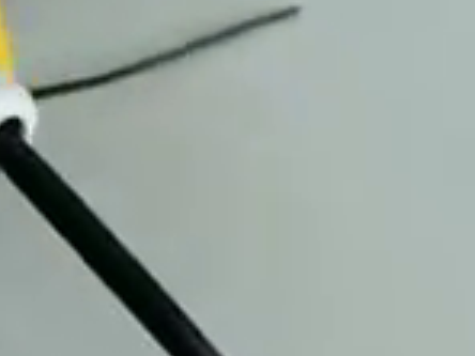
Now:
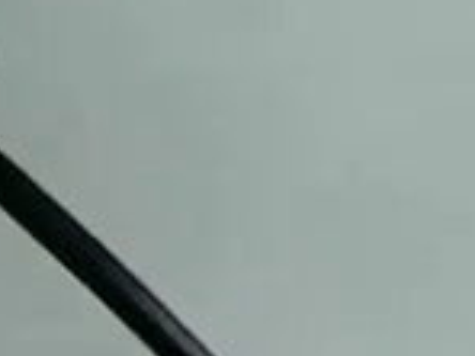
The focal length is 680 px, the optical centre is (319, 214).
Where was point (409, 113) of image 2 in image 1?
[438, 234]
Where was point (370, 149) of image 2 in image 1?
[397, 264]
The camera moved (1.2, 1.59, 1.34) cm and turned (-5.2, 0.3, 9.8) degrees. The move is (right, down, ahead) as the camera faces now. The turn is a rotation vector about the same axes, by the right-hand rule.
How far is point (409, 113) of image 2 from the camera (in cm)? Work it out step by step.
Match in image 1: (438, 234)
Lens distortion: small
Without the rotation = (438, 234) rotated by (5.2, -0.3, -9.8) degrees = (431, 152)
Parallax in y = 152 − 113 = 39 px
Pixels from centre = 152 − 214 = -62 px
Depth = (focal length × move down − pixels from centre × move ahead) / parallax = (680 × 1.59 − (-62) × 1.34) / 39 = (1081.2 − (-83.08)) / 39 = 1164.28 / 39 = 29.9 cm
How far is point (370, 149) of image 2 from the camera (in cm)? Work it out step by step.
Match in image 1: (397, 264)
Lens distortion: small
Without the rotation = (397, 264) rotated by (5.2, -0.3, -9.8) degrees = (395, 189)
Parallax in y = 189 − 149 = 40 px
Pixels from centre = 189 − 214 = -25 px
Depth = (focal length × move down − pixels from centre × move ahead) / parallax = (680 × 1.59 − (-25) × 1.34) / 40 = (1081.2 − (-33.5)) / 40 = 1114.7 / 40 = 27.9 cm
